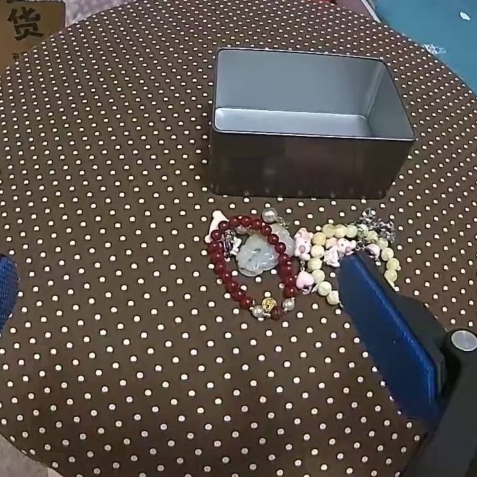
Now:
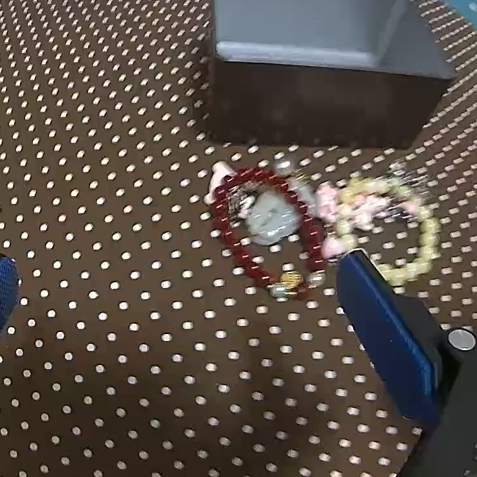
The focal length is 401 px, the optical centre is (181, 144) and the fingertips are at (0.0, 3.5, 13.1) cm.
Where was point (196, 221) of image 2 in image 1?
[197, 256]
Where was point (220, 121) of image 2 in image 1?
[220, 177]
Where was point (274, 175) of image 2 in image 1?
[261, 221]
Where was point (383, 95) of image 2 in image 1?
[358, 156]
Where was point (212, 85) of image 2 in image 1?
[213, 148]
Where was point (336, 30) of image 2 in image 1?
[324, 97]
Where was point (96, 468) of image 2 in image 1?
[113, 461]
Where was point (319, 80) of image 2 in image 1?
[302, 146]
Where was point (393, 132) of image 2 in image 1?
[368, 185]
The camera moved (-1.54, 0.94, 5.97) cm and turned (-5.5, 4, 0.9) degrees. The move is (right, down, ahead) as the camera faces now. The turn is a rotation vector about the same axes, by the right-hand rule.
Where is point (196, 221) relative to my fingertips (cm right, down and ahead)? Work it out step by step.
Match in image 1: (197, 256)
Lens distortion: small
Without the rotation = (197, 256) rotated by (5.5, -4, -0.9) degrees = (170, 215)
Parallax in x = 170 - 196 = -26 px
Pixels from centre = 170 - 181 = -11 px
Depth = (focal length × move right - pixels from centre × move ahead) / parallax = (401 × (-1.54) - (-11) × 5.97) / (-26) = (-617.54 - (-65.67)) / (-26) = -551.87 / (-26) = 21.2 cm
Right of the camera = (x - centre x) × depth / focal length = (196 - 181) × 21.2 / 401 = 0.8 cm
Down from the camera = (y - centre y) × depth / focal length = (221 - 144) × 21.2 / 401 = 4.1 cm
From the fingertips = (right, down, depth) - fingertips = (0.8, 4.1, 21.2) - (0.0, 3.5, 13.1) = (0.8, 0.6, 8.1) cm
Would the fingertips close on that exact spot? no
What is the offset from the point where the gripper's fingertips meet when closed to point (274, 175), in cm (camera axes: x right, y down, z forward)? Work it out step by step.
Match in image 1: (261, 221)
Lens distortion: small
Without the rotation = (261, 221) rotated by (5.5, -4, -0.9) degrees = (232, 180)
Parallax in x = 232 - 274 = -42 px
Pixels from centre = 232 - 181 = 51 px
Depth = (focal length × move right - pixels from centre × move ahead) / parallax = (401 × (-1.54) - 51 × 5.97) / (-42) = (-617.54 - 304.47) / (-42) = -922.01 / (-42) = 22.0 cm
Right of the camera = (x - centre x) × depth / focal length = (274 - 181) × 22.0 / 401 = 5.1 cm
Down from the camera = (y - centre y) × depth / focal length = (175 - 144) × 22.0 / 401 = 1.7 cm
From the fingertips = (right, down, depth) - fingertips = (5.1, 1.7, 22.0) - (0.0, 3.5, 13.1) = (5.1, -1.8, 8.9) cm
Would the fingertips close on that exact spot? no
